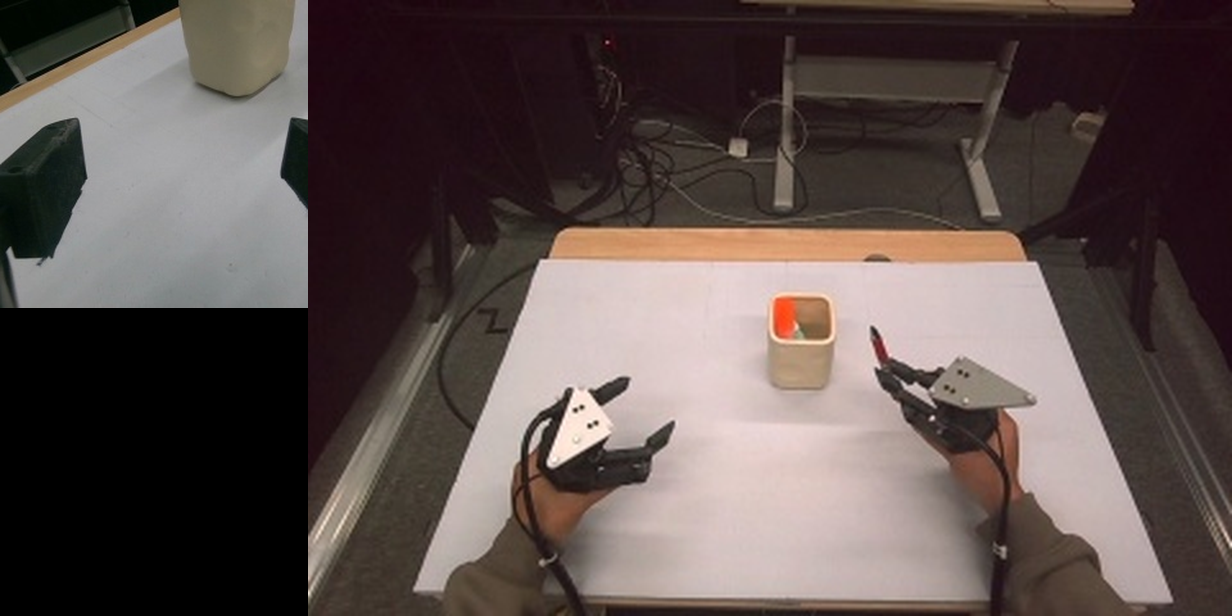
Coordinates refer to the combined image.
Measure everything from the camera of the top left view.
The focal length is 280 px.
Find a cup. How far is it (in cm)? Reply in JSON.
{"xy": [238, 44], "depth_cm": 22.7}
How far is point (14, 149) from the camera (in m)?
0.279
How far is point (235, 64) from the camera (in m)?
0.241
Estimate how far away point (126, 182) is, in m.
0.219
